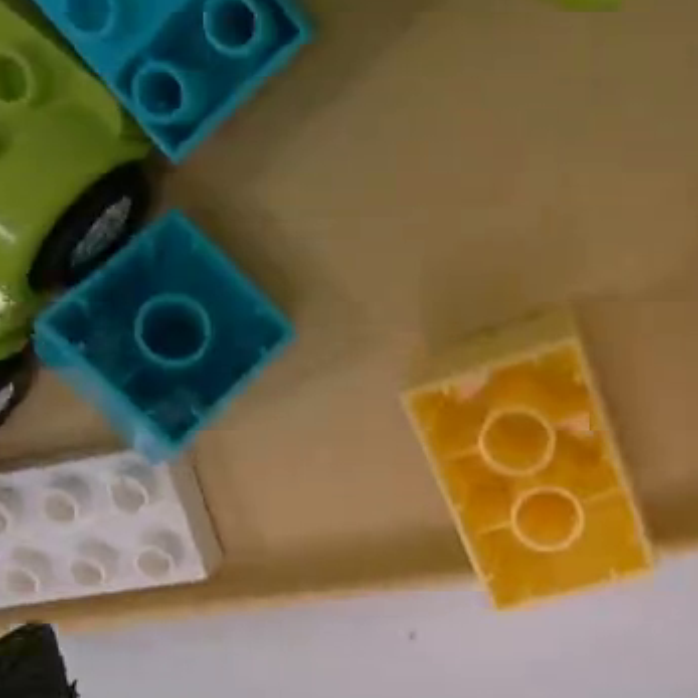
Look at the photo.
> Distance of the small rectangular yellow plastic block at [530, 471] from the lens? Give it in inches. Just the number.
5.5
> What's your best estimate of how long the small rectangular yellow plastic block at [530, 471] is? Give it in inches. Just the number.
1.9
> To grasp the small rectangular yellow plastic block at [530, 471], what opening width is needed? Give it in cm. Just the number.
3.2
